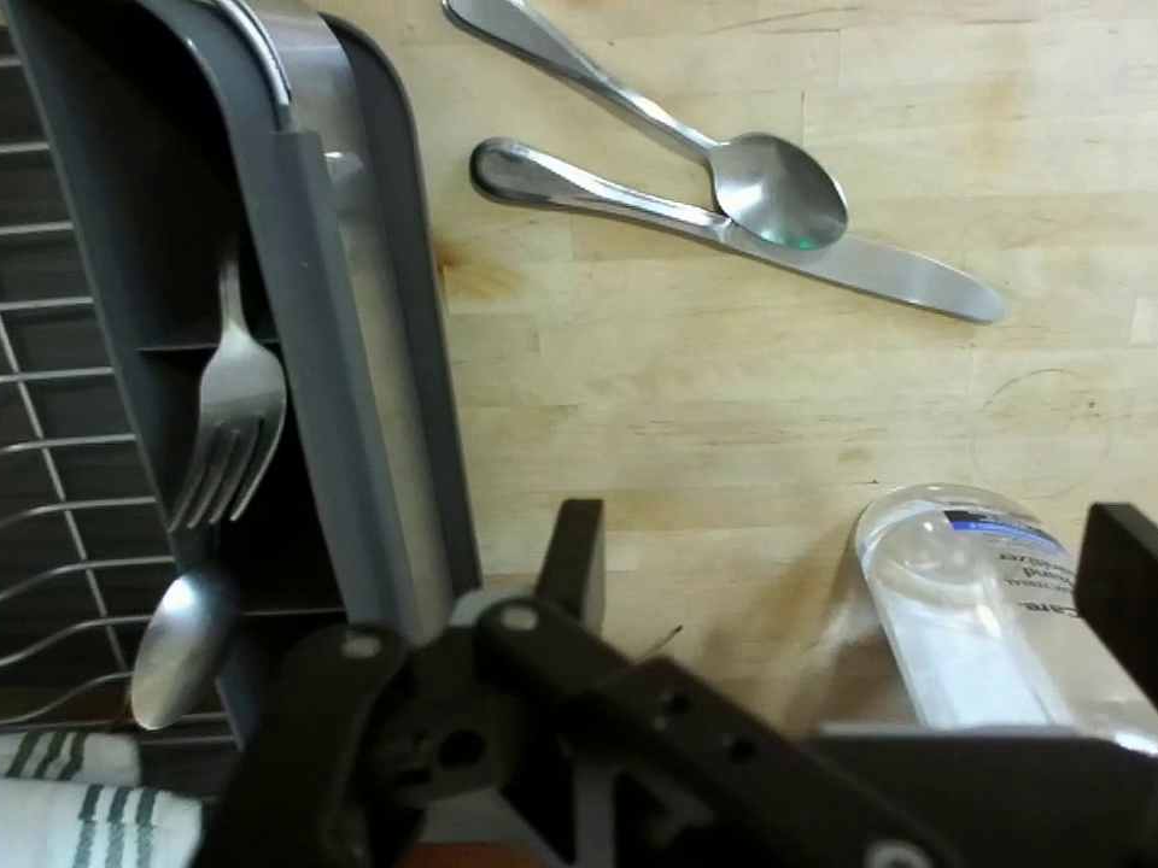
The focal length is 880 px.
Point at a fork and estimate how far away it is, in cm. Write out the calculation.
Location: (244, 396)
Edge pixels: (200, 384), (285, 400)
Span in pixels = √((285 - 200)² + (400 - 384)²) = 86 px
Real span ≈ 2.6 cm
Distance from the camera = focal length × real span / span in pixels = 880 × 2.6 / 86 = 26.6 cm
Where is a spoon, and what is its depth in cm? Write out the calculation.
Location: (185, 643)
Edge pixels: (146, 633), (220, 664)
Span in pixels = √((220 - 146)² + (664 - 633)²) = 80 px
Real span ≈ 2.6 cm
Distance from the camera = focal length × real span / span in pixels = 880 × 2.6 / 80 = 28.6 cm
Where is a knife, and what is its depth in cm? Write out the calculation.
Location: (522, 176)
Edge pixels: (472, 161), (999, 296)
Span in pixels = √((999 - 472)² + (296 - 161)²) = 544 px
Real span ≈ 24.6 cm
Distance from the camera = focal length × real span / span in pixels = 880 × 24.6 / 544 = 39.8 cm
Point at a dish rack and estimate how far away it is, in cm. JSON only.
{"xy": [56, 327], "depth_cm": 37.6}
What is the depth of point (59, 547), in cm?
41.1
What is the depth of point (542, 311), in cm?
41.7
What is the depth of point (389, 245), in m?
0.36
